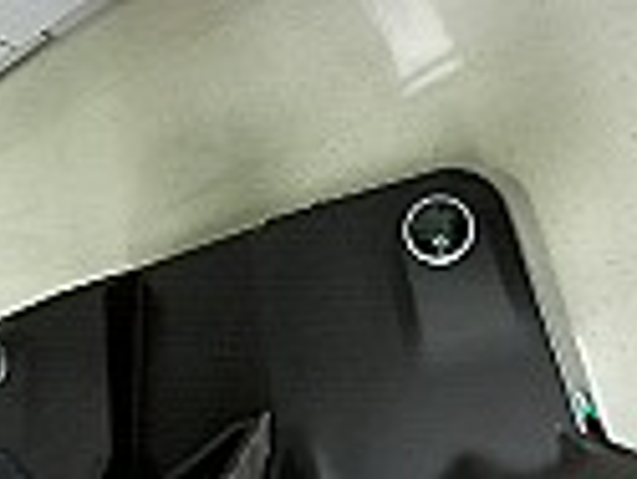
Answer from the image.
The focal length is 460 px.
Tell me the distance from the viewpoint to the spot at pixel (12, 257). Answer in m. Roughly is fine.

1.02m

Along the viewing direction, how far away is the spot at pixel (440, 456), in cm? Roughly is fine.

33cm

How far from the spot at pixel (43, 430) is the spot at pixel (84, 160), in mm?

602mm

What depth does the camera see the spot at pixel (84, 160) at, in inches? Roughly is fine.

37in

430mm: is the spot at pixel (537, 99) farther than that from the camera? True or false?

True

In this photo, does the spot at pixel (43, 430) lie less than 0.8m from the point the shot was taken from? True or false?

True

